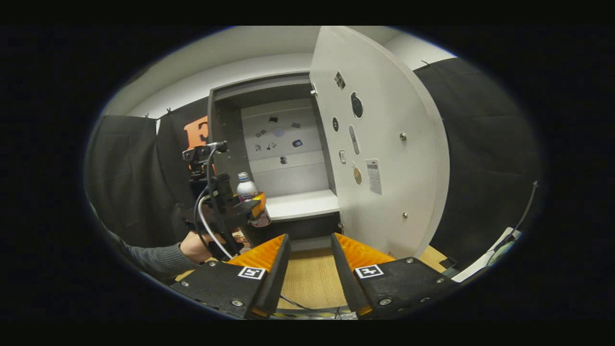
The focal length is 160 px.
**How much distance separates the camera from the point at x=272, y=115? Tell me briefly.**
Roughly 810 mm from the viewpoint.

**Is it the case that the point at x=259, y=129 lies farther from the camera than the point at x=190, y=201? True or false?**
false

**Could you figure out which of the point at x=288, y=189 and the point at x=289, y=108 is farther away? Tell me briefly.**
It's the point at x=288, y=189.

